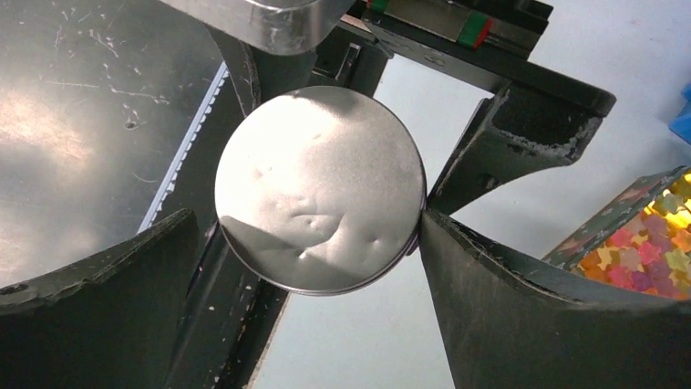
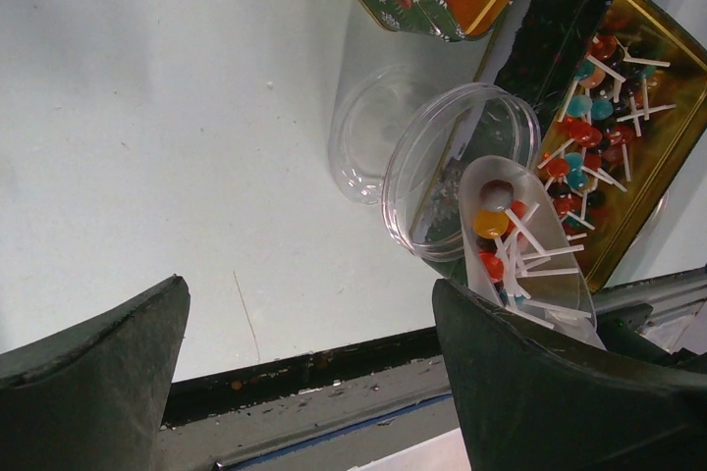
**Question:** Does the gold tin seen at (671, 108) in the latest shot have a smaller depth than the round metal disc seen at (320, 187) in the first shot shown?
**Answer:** No.

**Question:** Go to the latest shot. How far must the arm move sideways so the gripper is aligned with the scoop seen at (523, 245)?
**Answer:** 9 cm to the right.

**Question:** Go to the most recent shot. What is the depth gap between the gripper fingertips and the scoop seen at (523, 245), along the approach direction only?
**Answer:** Approx. 3 cm.

